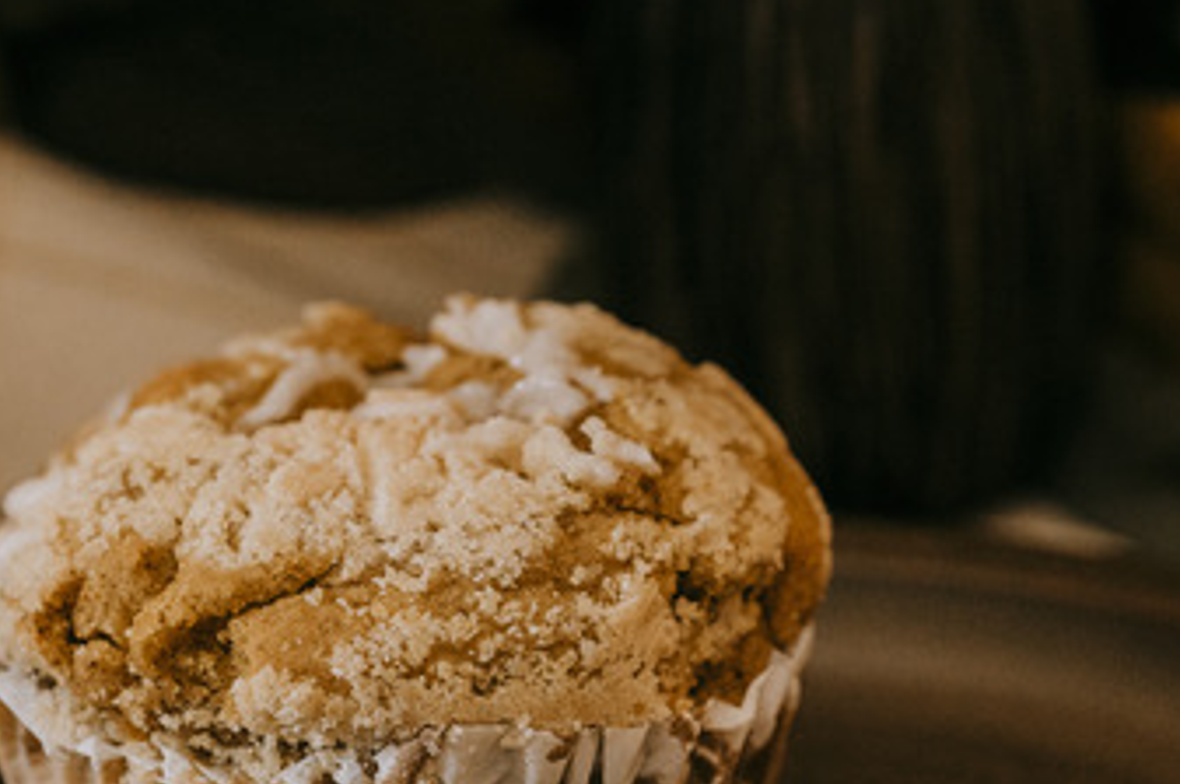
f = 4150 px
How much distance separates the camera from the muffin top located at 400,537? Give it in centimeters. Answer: 37.3
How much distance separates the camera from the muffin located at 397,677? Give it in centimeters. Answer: 36.6
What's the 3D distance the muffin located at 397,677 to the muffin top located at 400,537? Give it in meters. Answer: 0.014
